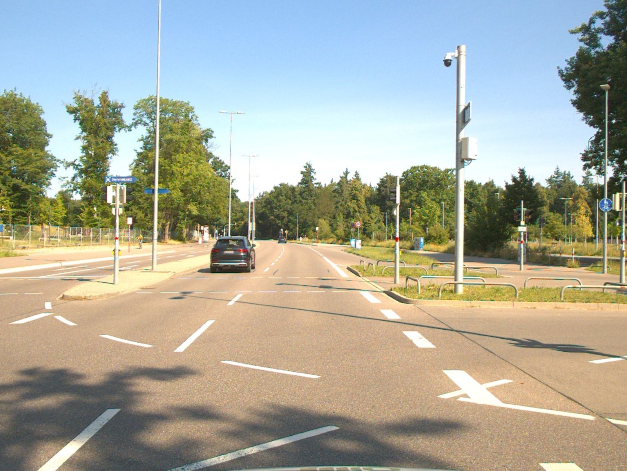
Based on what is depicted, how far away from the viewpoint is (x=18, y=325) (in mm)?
11035

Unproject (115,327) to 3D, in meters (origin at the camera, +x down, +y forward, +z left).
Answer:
(1.49, 10.79, 3.37)

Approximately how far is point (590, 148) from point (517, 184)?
5.82 m

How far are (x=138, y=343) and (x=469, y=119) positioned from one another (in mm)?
10165

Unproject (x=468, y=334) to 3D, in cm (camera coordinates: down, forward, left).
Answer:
(146, 976, -239)

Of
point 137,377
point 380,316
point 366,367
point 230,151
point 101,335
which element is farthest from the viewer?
point 230,151

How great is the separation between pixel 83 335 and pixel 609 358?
759 centimetres

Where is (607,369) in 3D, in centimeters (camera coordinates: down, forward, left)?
(150, 740, -345)

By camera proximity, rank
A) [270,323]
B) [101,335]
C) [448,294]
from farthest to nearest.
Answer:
[448,294]
[270,323]
[101,335]

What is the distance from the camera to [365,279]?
76.0ft

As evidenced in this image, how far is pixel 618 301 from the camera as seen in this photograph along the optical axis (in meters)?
14.7

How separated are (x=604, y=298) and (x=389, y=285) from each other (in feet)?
22.0

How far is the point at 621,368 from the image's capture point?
748 cm

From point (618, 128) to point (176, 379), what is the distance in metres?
34.9

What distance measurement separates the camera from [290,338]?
9504 millimetres

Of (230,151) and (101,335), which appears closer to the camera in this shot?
(101,335)

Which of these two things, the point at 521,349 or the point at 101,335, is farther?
the point at 101,335

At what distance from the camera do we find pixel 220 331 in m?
10.2

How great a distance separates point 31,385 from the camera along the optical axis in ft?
21.4

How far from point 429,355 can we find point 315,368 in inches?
64.0

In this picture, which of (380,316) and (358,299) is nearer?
(380,316)

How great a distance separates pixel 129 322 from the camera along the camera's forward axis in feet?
37.2

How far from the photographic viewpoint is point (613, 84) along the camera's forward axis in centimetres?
3557
